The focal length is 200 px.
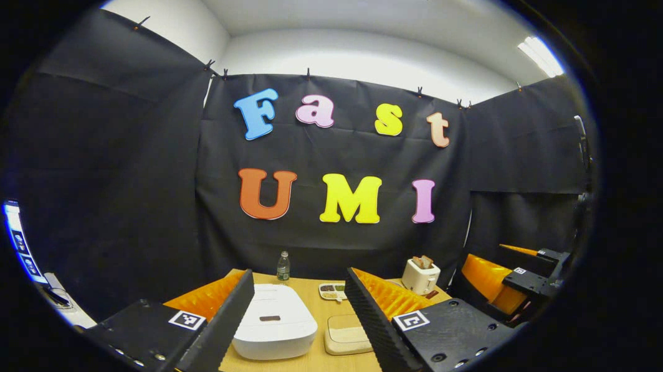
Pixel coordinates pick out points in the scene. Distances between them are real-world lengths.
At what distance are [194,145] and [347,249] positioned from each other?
1.120 metres

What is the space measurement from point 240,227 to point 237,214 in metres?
0.088

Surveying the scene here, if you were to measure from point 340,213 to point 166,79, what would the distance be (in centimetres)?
130.1

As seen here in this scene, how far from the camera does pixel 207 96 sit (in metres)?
0.980

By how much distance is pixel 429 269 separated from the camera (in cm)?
81.3

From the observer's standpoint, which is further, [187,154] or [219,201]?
[219,201]

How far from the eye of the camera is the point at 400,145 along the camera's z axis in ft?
3.773

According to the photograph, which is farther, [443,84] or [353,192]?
[443,84]

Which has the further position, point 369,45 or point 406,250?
point 369,45

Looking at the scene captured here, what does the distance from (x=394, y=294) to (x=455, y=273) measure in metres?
1.524

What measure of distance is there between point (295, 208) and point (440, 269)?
3.687ft

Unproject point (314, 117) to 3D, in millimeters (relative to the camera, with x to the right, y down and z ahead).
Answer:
(-93, -464, 1113)

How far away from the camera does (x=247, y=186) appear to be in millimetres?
1048

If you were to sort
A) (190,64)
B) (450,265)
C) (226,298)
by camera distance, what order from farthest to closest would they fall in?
(450,265)
(190,64)
(226,298)

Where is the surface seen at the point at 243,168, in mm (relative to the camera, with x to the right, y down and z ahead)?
(-500, -112, 1050)

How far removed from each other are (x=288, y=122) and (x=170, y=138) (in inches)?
26.84

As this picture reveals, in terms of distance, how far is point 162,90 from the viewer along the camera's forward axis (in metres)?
0.604

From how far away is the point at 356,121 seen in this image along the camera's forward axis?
114.3cm

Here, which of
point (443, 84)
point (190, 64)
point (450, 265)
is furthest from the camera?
point (443, 84)

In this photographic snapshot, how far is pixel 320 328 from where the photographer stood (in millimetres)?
552

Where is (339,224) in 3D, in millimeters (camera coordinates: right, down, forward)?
(47, 248, 1116)

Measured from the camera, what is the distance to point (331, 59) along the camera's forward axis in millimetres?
1490

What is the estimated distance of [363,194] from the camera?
3.737 feet
